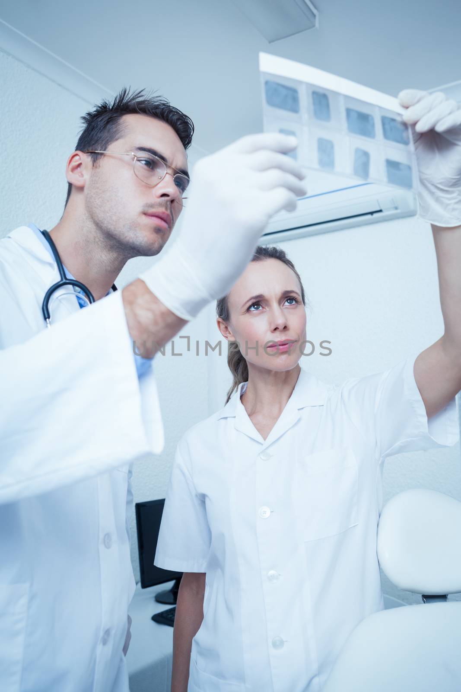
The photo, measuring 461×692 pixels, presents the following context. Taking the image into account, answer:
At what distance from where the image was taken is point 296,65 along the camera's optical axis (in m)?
0.73

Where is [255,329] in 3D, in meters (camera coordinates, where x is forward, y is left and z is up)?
(1.35, -0.07, 0.05)

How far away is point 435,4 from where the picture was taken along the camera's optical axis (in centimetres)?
176

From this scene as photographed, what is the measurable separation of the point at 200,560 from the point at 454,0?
207 centimetres

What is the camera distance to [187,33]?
1.88m

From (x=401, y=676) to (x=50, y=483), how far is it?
639 millimetres

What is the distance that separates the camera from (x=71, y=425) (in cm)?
58

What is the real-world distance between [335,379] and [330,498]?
1523 mm

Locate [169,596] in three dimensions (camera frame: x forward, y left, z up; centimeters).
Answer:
(206, 26, -107)

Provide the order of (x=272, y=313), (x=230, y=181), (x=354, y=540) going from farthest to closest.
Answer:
(x=272, y=313) > (x=354, y=540) > (x=230, y=181)

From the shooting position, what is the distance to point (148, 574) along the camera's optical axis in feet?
6.40

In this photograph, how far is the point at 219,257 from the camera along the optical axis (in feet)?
2.06

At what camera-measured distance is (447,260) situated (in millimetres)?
905

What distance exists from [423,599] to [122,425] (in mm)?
1000

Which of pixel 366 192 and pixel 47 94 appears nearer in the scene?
pixel 47 94

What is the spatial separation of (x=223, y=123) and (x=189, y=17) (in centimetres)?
74

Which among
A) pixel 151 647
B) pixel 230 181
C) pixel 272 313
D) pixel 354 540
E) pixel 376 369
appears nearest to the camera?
pixel 230 181

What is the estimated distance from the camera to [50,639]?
0.80 meters

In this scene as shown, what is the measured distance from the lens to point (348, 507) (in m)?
1.13

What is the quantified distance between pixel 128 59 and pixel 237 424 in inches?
65.2

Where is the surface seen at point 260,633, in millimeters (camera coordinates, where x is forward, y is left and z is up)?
(1050, -65, -626)

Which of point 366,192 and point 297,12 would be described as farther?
point 366,192

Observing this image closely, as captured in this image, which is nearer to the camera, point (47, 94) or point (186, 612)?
point (186, 612)
